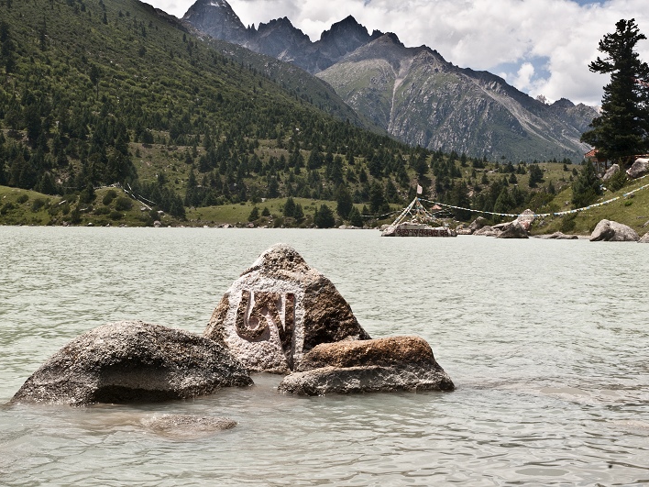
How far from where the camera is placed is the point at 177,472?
9500 millimetres

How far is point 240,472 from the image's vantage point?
31.3ft

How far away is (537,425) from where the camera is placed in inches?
489

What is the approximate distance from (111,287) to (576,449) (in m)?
32.1

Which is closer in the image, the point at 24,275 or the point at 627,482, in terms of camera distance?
the point at 627,482

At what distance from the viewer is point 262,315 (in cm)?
1820

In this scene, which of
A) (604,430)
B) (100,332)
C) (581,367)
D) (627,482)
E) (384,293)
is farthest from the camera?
(384,293)

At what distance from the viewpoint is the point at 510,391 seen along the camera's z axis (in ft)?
50.8

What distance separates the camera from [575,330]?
83.1ft

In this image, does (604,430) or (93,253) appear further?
(93,253)

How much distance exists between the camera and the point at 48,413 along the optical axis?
12875mm

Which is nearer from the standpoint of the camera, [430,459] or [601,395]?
[430,459]

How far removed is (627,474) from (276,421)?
6049mm

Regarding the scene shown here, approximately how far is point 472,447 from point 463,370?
24.2ft

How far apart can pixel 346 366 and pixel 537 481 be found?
6592 millimetres

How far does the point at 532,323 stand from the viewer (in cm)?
2729

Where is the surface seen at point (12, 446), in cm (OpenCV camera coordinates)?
(-505, 328, 1070)

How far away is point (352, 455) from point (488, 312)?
21.3 m

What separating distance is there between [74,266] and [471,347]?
1624 inches

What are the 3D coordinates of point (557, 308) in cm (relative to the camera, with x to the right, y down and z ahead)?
(1116, 312, 3217)

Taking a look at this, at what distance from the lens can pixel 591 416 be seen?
1302 cm

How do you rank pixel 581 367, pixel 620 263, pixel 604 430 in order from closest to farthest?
pixel 604 430
pixel 581 367
pixel 620 263

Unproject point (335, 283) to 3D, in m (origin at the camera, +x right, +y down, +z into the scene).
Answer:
(0.73, 2.60, 42.99)
